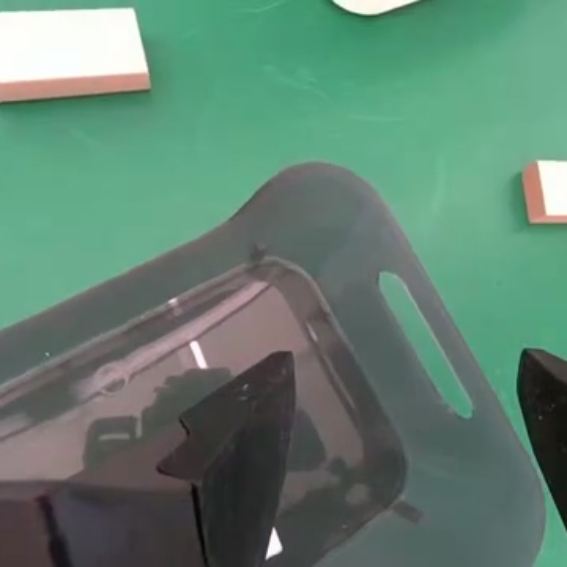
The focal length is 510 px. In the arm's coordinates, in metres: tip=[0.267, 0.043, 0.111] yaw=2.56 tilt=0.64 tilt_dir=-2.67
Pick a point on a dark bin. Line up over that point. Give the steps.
Dark bin: pixel (325, 337)
Spot straight below the gripper: (288, 385)
Gap right in the picture ≈ 0.016 m
Gap up in the picture ≈ 0.020 m
Picture right, in the arm's axes = (cos(yaw), sin(yaw)) = (cos(2.56), sin(2.56)) = (-0.836, 0.549)
Picture up, in the arm's axes = (-sin(yaw), cos(yaw)) = (-0.549, -0.836)
Move = gap right × picture right + gap up × picture up = 0.016 × (-0.836, 0.549) + 0.020 × (-0.549, -0.836) = (-0.024, -0.008) m
Goal = tip + move = (0.267, 0.043) + (-0.024, -0.008) = (0.243, 0.035) m
Length of the move = √((-0.024)² + (-0.008)²) = 0.025 m
Lined up already (within 0.02 m)? 0.025 ≥ 0.02, so no
